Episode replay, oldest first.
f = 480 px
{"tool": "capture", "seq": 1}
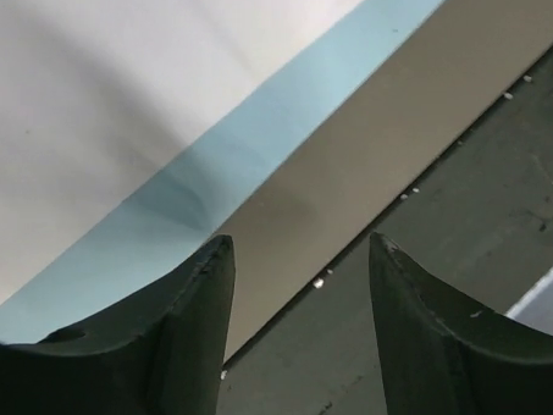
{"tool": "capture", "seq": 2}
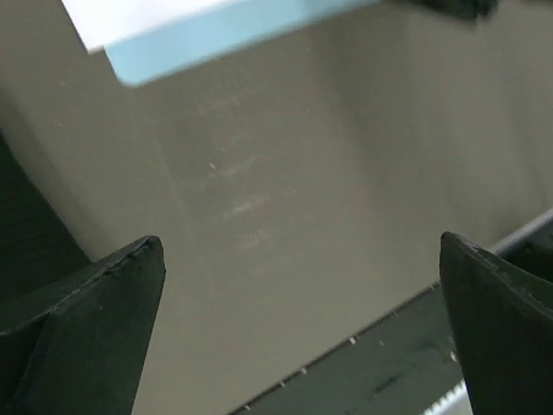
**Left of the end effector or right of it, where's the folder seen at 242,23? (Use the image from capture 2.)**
Left

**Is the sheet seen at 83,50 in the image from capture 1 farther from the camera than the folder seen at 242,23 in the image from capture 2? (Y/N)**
N

